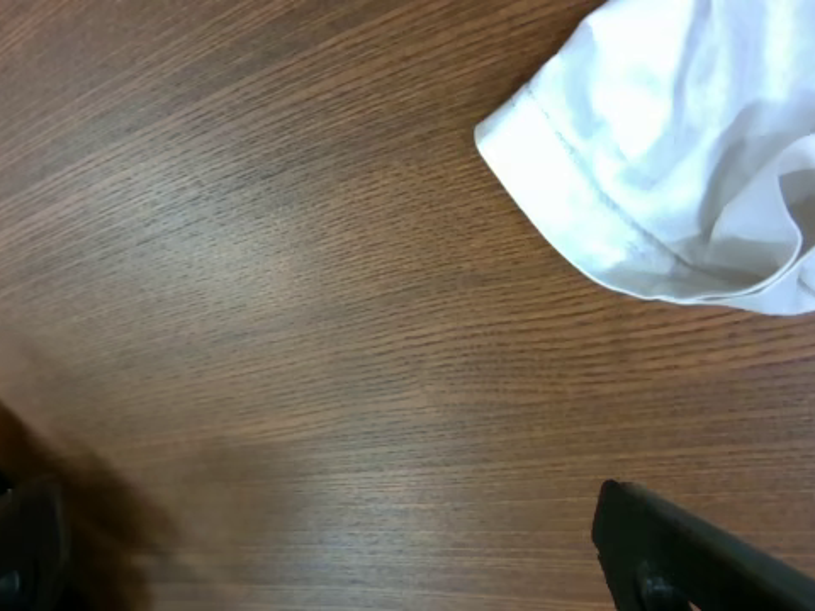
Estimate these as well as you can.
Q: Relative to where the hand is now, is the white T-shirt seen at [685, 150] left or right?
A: Right
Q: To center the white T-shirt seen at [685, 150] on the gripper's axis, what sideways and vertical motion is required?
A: Right by 10.0 centimetres, up by 4.6 centimetres
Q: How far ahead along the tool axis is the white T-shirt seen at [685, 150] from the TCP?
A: 9.4 centimetres
